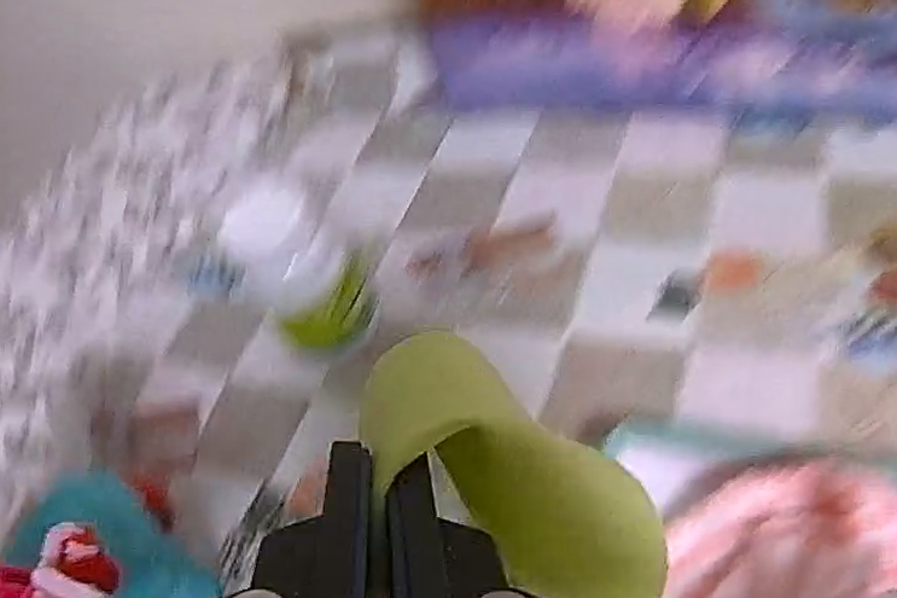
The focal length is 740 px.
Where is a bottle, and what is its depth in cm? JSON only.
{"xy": [316, 284], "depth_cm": 38.5}
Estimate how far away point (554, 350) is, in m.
0.375
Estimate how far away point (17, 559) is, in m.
0.305
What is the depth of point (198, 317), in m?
0.509
